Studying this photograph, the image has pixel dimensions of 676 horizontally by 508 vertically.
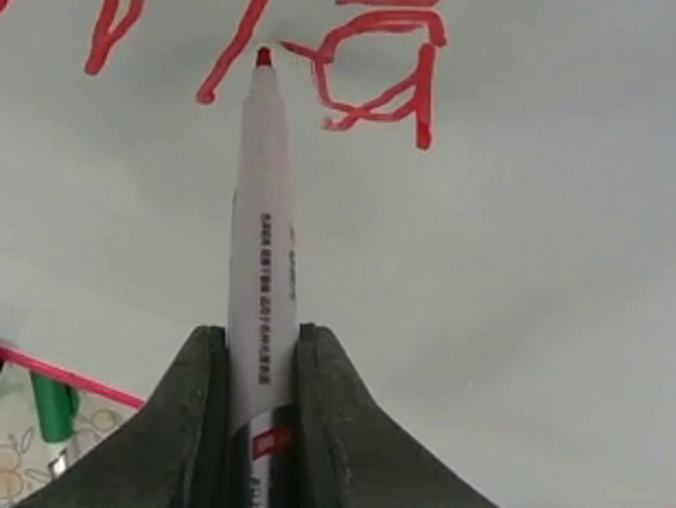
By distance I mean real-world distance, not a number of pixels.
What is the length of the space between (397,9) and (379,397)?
0.14m

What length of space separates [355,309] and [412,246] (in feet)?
0.11

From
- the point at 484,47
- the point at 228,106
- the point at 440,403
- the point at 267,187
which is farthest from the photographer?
the point at 440,403

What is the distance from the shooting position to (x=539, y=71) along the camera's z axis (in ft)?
0.58

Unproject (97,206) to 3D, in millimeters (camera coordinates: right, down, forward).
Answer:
(-60, -12, 233)

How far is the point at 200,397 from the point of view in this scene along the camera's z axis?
10.9cm

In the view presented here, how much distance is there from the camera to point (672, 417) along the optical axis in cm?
26.1

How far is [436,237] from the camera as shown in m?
0.22

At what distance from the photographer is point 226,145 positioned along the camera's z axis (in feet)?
0.68

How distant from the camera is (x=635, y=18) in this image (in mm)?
164

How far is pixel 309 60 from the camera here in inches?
7.21

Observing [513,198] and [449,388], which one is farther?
[449,388]

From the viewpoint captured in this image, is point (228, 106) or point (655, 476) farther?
point (655, 476)

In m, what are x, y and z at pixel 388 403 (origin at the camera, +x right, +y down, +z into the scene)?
(0.014, 0.044, 0.283)

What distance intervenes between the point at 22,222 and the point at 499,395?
0.452ft

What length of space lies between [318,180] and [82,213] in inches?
2.59

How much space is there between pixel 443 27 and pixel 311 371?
3.16 inches

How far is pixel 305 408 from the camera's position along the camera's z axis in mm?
111

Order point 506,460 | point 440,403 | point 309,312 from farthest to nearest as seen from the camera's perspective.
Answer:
point 506,460
point 440,403
point 309,312

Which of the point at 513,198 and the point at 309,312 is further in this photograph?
the point at 309,312

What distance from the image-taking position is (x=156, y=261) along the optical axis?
0.25m

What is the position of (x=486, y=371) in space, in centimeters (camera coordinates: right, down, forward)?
(3.9, 3.1, 25.9)

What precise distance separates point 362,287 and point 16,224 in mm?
92
